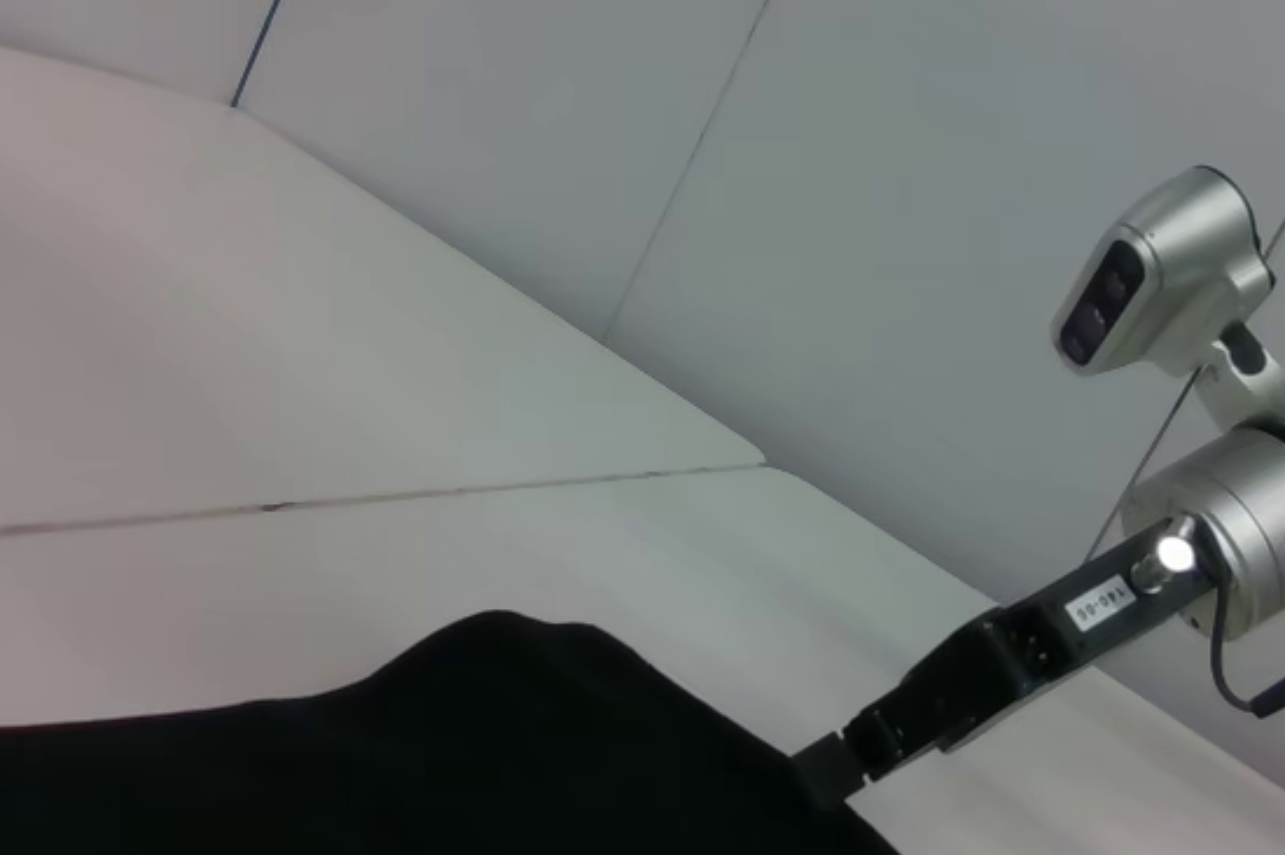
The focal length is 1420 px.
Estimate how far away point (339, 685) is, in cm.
44.6
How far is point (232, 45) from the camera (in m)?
1.084
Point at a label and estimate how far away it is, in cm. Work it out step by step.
Location: (1110, 596)
Endpoints: (1073, 618), (1128, 587)
Span in pixels = sqrt((1128 - 1073)**2 + (618 - 587)**2) = 63 px
Real span ~ 2.1 cm
Depth = focal length * real span / span in pixels = 1420 * 2.1 / 63 = 47.3 cm
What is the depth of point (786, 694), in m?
0.598
